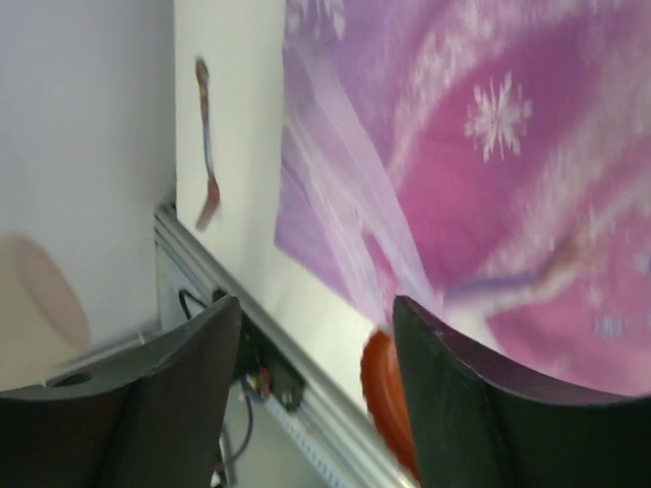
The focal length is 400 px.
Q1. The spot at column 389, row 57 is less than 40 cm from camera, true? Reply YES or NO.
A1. YES

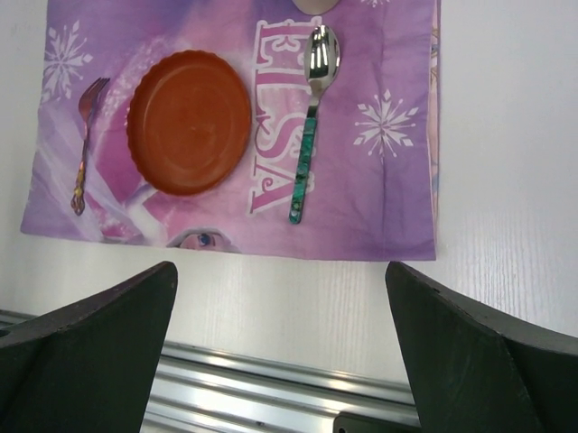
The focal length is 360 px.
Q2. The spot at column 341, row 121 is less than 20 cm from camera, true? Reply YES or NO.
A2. NO

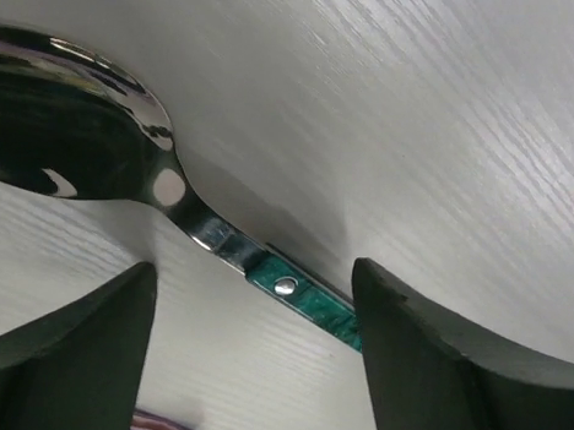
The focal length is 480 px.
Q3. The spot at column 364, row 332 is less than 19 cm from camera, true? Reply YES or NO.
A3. YES

